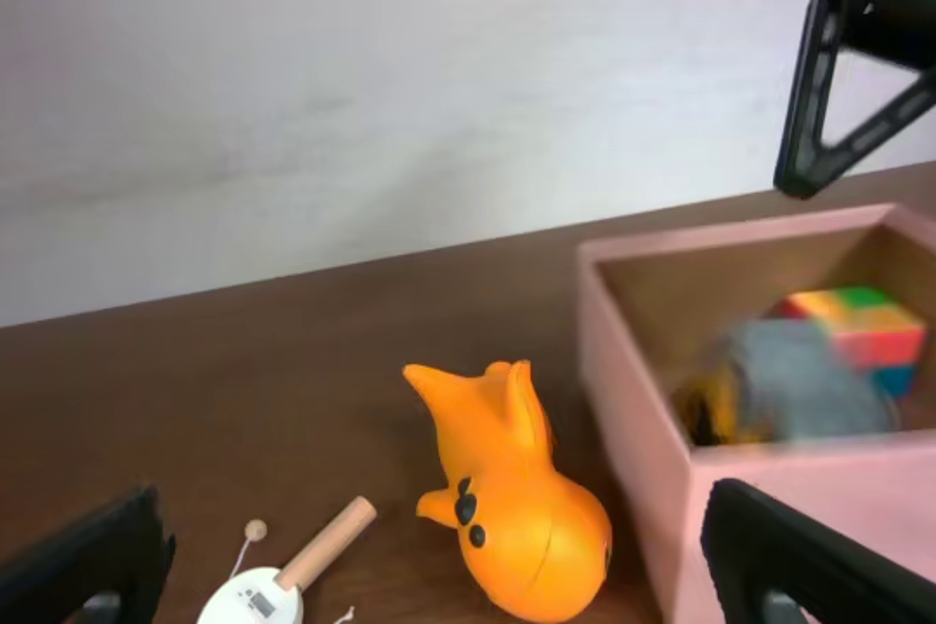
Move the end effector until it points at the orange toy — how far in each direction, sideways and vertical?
Correction is 34mm right and 99mm down.
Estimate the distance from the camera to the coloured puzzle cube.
It's about 312mm away.
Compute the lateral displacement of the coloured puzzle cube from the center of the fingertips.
Roughly 244mm right for the coloured puzzle cube.
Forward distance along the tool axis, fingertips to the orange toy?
Roughly 93mm.
